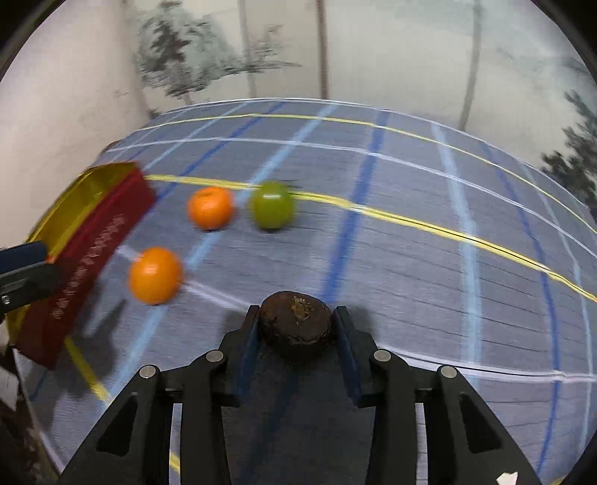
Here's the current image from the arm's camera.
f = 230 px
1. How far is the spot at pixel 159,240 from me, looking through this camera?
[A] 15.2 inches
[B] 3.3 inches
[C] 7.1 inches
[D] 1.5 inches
C
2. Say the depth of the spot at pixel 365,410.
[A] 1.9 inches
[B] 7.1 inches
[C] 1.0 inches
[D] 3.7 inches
D
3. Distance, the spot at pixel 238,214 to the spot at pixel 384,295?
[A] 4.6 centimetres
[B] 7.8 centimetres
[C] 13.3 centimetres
C
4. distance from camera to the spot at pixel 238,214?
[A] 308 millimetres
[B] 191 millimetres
B
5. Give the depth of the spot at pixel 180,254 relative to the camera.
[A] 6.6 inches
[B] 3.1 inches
A
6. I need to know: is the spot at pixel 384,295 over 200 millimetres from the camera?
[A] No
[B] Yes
A
